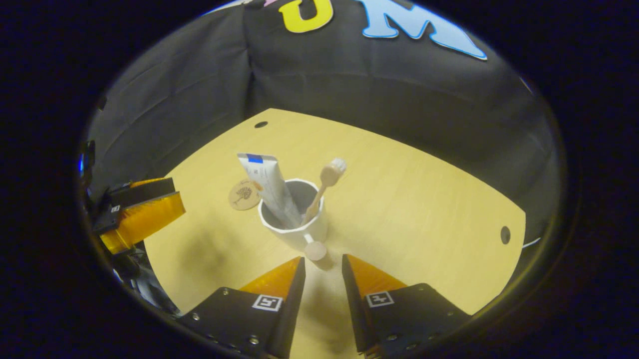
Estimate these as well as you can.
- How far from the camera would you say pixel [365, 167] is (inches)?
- 13.6 inches
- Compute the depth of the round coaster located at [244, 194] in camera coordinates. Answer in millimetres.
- 352 millimetres
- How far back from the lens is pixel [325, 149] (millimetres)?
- 411 millimetres
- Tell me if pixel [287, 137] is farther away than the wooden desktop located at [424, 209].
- yep
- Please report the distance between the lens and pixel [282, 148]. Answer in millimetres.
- 448 millimetres
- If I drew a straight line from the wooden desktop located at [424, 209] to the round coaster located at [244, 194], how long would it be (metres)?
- 0.372 metres
